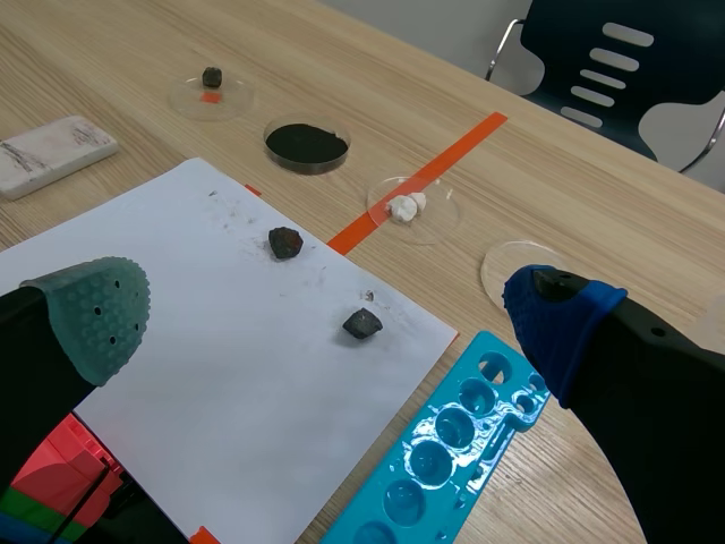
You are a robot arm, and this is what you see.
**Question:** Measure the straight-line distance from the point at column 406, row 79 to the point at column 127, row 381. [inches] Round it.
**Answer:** 19 inches.

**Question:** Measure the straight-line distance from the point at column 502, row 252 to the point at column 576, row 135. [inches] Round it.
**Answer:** 10 inches.

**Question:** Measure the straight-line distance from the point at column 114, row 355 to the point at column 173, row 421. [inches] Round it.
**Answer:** 8 inches.

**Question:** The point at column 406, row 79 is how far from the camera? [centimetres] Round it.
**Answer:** 58 centimetres.

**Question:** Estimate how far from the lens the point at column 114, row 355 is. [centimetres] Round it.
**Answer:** 10 centimetres.

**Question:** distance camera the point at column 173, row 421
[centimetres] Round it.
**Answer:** 27 centimetres.

